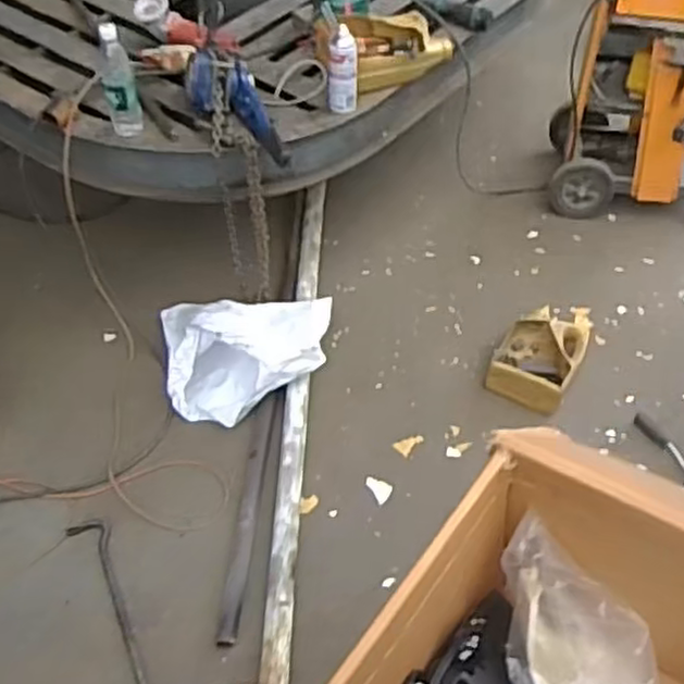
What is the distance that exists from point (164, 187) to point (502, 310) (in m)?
0.959

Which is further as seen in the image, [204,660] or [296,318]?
[296,318]

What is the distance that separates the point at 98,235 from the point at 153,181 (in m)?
0.199

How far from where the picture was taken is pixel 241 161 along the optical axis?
6.019 feet

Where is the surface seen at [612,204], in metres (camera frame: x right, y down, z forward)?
(0.859, -0.427, 2.487)

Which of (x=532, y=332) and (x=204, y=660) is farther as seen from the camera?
(x=532, y=332)

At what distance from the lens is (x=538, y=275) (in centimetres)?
232.3

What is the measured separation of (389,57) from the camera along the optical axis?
1.995 metres

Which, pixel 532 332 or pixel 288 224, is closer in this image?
pixel 532 332

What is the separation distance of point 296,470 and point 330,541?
0.625ft

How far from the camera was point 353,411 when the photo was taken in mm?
1930

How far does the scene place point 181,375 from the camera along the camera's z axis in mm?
1907

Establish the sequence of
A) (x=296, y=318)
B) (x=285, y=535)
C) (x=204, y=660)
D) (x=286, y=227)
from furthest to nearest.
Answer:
(x=286, y=227), (x=296, y=318), (x=285, y=535), (x=204, y=660)

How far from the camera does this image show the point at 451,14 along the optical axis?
2.143 meters

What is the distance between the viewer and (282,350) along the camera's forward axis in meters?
1.908

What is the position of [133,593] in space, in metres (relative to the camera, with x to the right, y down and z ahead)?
(-0.449, 0.538, 1.603)

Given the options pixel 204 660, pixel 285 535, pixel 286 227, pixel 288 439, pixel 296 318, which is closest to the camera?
pixel 204 660

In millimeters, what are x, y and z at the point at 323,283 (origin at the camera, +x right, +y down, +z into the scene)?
(-51, -160, 2221)

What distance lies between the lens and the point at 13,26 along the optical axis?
2.221 meters

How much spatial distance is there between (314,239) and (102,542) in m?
1.095

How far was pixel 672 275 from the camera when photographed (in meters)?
2.309

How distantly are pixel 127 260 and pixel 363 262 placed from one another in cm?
67.6

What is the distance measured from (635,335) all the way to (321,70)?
1093 mm
